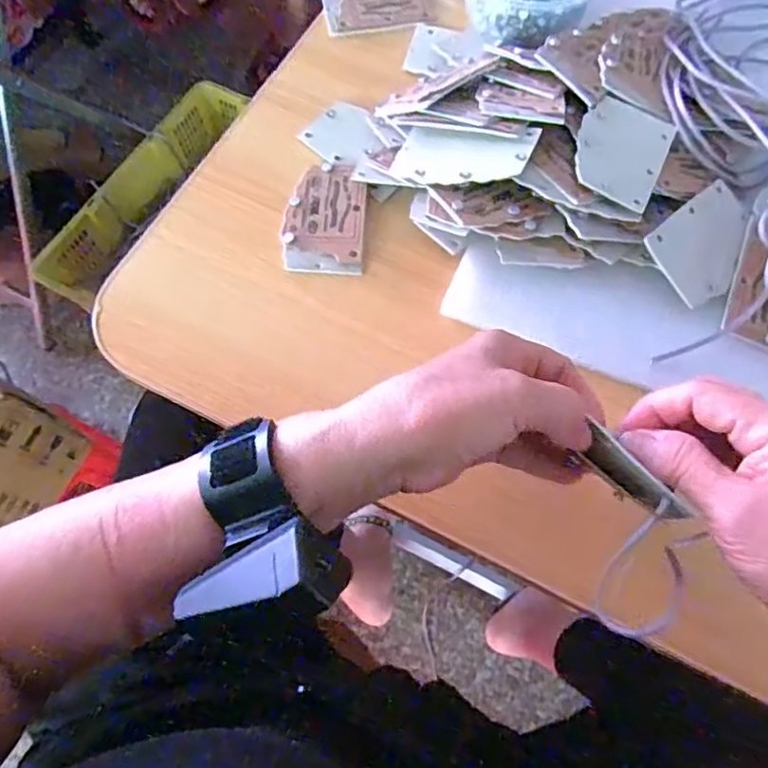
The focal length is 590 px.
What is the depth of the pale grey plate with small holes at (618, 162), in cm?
37.2
